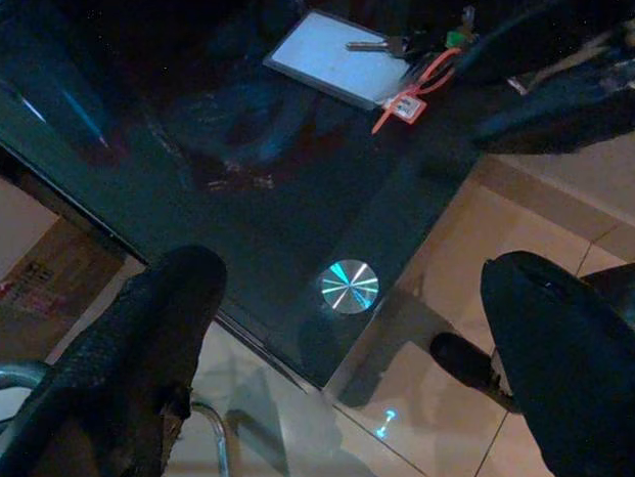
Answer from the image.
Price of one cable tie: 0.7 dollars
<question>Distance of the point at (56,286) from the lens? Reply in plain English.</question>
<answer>Estimated at 26.9 inches.</answer>
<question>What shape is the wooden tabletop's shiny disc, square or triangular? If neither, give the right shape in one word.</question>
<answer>Round</answer>
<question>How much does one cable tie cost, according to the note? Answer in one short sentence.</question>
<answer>One cable tie costs 0.7 dollars.</answer>
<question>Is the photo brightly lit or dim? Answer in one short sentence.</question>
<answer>The photo is rather dim, with much of it in shadow.</answer>
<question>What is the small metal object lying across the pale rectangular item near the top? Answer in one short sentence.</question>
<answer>It is a key.</answer>
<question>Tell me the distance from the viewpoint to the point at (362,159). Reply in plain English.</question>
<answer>It's 9.3 inches away.</answer>
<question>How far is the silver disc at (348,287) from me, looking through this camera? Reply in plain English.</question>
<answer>Looks like 8.2 inches.</answer>
